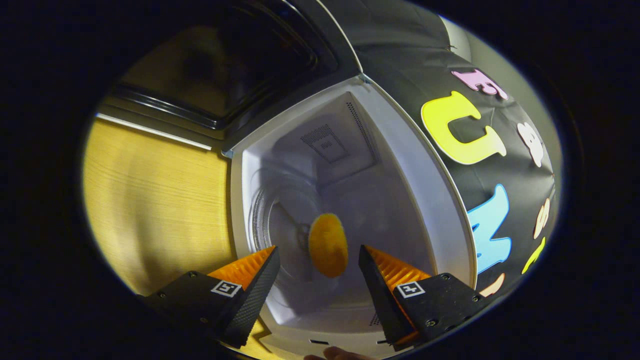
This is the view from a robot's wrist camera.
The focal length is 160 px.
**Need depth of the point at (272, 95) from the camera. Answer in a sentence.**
The distance from the camera to the point at (272, 95) comes out to 14.7 cm.

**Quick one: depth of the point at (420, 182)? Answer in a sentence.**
Along the camera's viewing axis, the point at (420, 182) is 8.5 cm out.

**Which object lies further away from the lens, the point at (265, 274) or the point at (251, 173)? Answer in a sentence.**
Of the point at (265, 274) and the point at (251, 173), the one farther from the camera is the point at (251, 173).

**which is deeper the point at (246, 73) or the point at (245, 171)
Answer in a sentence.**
Of the point at (246, 73) and the point at (245, 171), the more remote from the camera is the point at (245, 171).

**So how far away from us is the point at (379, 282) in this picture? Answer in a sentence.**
The estimated depth of the point at (379, 282) from the camera is 8.3 cm.

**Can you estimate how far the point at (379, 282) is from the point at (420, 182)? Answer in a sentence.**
The distance from the point at (420, 182) to the point at (379, 282) is 8.0 cm.

